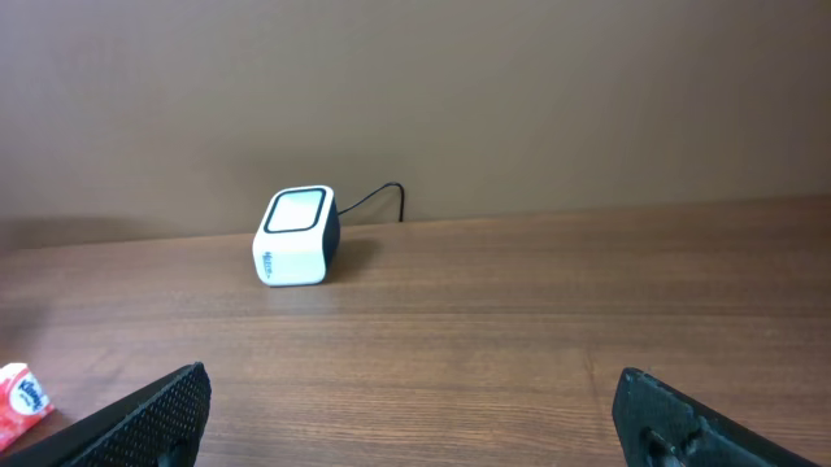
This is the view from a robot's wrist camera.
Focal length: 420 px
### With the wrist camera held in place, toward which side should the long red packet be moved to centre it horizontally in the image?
right

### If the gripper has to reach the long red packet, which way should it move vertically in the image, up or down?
down

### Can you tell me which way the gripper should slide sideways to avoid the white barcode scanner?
right

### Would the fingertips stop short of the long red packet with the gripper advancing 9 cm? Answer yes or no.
yes

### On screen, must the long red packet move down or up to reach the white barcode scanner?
up

